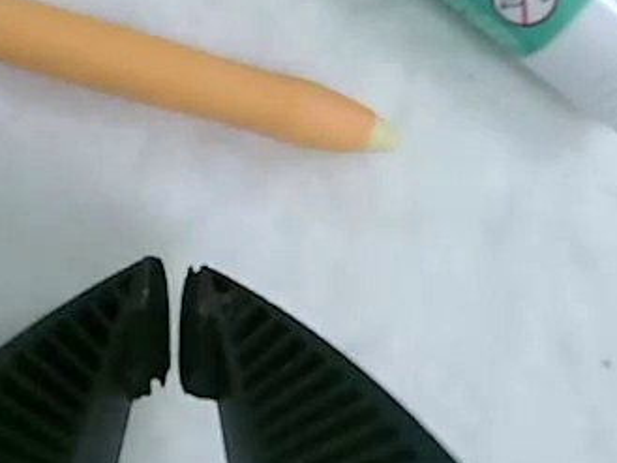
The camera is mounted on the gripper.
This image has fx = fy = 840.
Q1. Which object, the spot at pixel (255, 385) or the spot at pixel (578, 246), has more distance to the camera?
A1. spot at pixel (578, 246)

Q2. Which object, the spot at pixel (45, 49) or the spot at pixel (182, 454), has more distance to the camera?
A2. spot at pixel (182, 454)

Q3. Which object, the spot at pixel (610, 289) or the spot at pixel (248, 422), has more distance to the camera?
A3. spot at pixel (610, 289)

